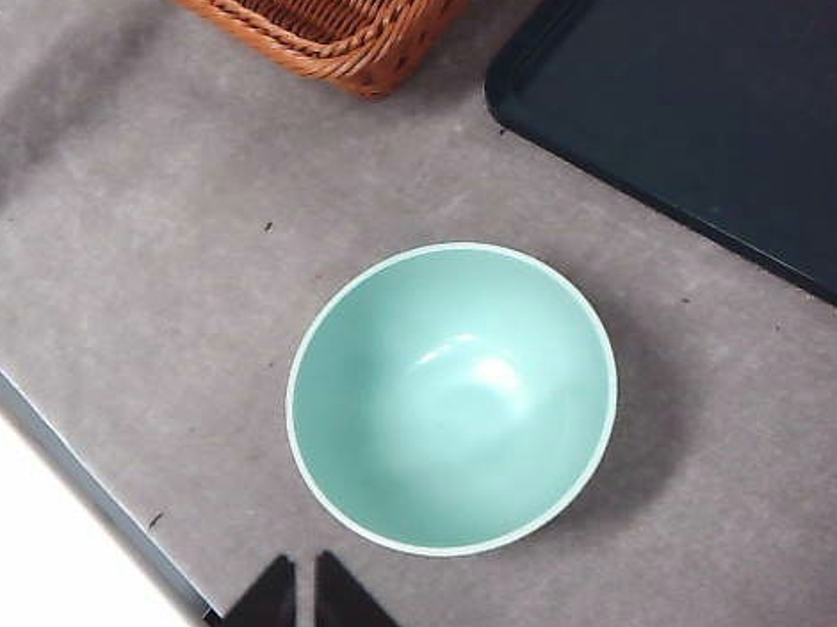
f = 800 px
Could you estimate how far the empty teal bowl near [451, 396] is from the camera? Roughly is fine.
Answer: 35 cm
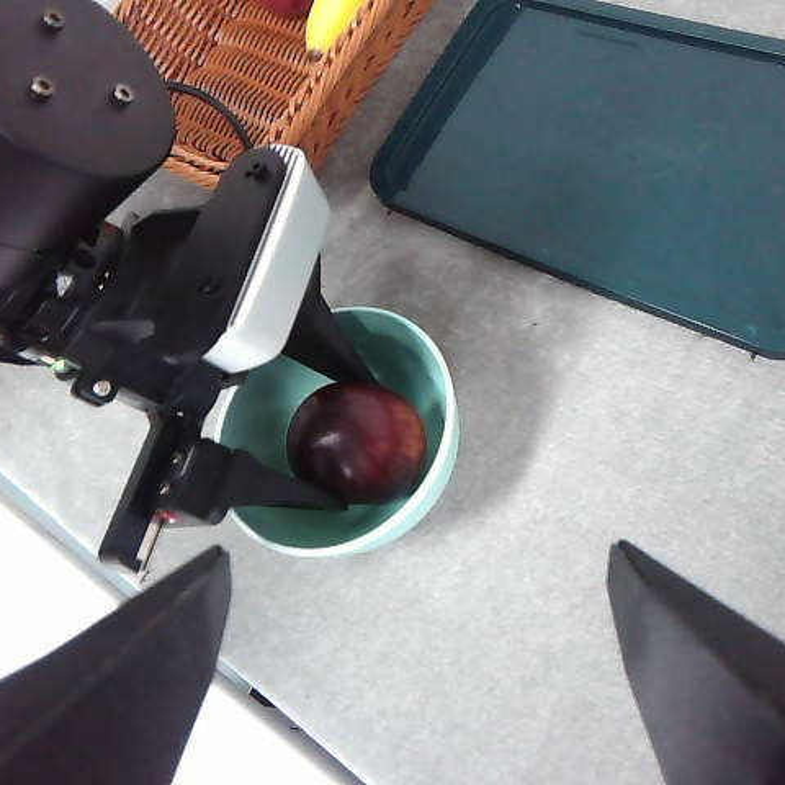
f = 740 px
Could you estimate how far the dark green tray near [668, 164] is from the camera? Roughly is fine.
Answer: 38 cm
